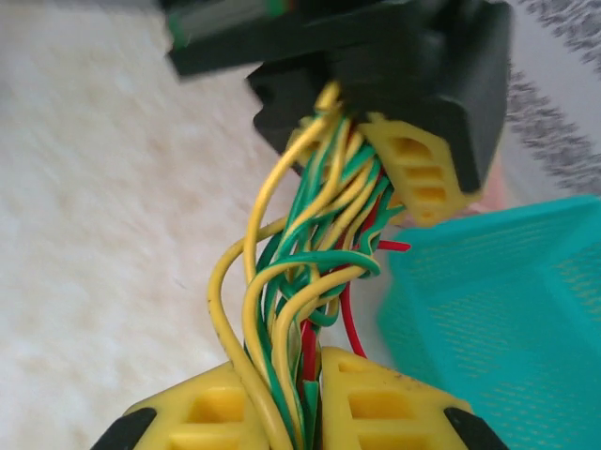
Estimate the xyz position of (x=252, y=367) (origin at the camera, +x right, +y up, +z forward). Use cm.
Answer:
(-0.9, -2.6, 7.0)

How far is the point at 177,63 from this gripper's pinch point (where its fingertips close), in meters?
0.087

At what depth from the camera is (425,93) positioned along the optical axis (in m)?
0.075

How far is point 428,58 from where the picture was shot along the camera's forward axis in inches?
2.81

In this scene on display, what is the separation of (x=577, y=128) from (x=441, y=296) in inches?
14.06

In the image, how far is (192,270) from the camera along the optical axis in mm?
334

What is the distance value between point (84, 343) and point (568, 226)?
0.509 meters

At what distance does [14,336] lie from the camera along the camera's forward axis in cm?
26.2

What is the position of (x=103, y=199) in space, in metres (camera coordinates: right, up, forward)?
(-0.185, 0.028, 0.345)

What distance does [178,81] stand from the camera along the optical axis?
47.2 cm

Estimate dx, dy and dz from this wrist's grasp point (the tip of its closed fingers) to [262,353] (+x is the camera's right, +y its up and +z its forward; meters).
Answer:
(-0.008, 0.011, -0.022)

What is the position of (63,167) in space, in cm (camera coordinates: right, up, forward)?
(-22.7, 5.9, 35.0)

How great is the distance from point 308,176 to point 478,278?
0.393 metres

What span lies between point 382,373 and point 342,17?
0.233ft

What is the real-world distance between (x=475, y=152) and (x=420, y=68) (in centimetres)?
2.7

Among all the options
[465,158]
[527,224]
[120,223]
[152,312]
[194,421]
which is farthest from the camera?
[527,224]

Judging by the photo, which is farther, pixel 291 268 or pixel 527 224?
pixel 527 224

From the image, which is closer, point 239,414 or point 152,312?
point 239,414

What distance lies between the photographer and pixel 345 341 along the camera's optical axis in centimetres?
34.3

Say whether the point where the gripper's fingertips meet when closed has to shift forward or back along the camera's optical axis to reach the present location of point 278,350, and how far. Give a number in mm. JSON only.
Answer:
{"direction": "back", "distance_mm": 21}

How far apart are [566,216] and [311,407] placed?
0.447 metres

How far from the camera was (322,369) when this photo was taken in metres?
0.079

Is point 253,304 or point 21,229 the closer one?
point 253,304

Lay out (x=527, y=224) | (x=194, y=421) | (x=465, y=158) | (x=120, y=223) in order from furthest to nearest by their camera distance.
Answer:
(x=527, y=224) → (x=120, y=223) → (x=465, y=158) → (x=194, y=421)

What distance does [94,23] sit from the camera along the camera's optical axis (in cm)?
48.2

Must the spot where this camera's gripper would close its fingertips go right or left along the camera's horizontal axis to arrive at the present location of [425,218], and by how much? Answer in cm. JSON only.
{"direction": "right", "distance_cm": 4.1}

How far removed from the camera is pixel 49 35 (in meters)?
0.443
